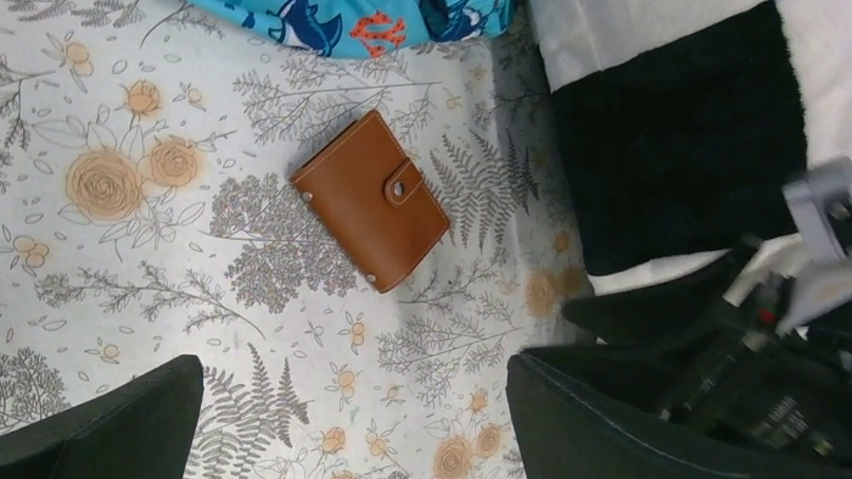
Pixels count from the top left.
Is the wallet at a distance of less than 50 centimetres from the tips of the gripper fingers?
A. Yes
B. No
A. Yes
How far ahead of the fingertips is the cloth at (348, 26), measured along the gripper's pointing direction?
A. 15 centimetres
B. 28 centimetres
B. 28 centimetres
